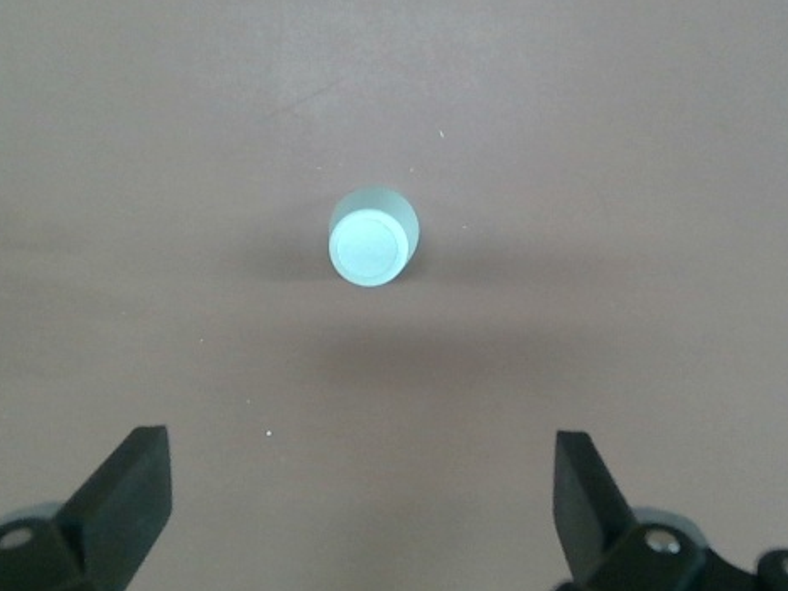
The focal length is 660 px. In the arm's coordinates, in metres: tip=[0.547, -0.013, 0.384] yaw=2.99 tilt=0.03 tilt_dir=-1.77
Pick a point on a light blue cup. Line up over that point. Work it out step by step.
Light blue cup: pixel (372, 223)
Spot straight below the gripper: (392, 256)
Offset right in the picture ≈ -0.014 m
Offset up in the picture ≈ 0.024 m
Picture right, in the arm's axes = (cos(yaw), sin(yaw)) = (cos(2.99), sin(2.99)) = (-0.989, 0.151)
Picture up, in the arm's axes = (-sin(yaw), cos(yaw)) = (-0.151, -0.989)
Move = offset right × picture right + offset up × picture up = -0.014 × (-0.989, 0.151) + 0.024 × (-0.151, -0.989) = (0.010, -0.026) m
Goal = tip + move = (0.547, -0.013) + (0.010, -0.026) = (0.557, -0.039) m
Distance to move = √(0.010² + (-0.026)²) = 0.028 m
Already lined up (within 0.02 m)? 0.028 ≥ 0.02, so no
